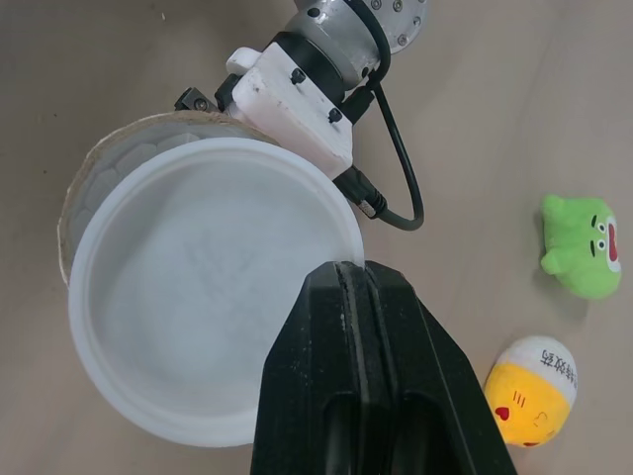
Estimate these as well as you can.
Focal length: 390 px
(1) Has the spot at pixel (350, 255) got more than 20 cm of space between it and the camera?
Options: No | Yes
Solution: No
(2) Less than 10 cm between the lens and the spot at pixel (326, 148)?
Options: Yes | No
Solution: No
(3) How far away from the viewer does the spot at pixel (306, 52) sit?
Options: 29.7 cm | 18.9 cm | 12.0 cm
Solution: 18.9 cm
(4) What distance separates the spot at pixel (152, 186) from the camera?
Options: 2.2 cm | 5.7 cm | 9.2 cm | 3.6 cm
Solution: 9.2 cm
(5) Work out how far the spot at pixel (515, 287) is from the camera's viewpoint.
Options: 23.2 cm | 15.7 cm | 34.5 cm | 10.5 cm
Solution: 34.5 cm
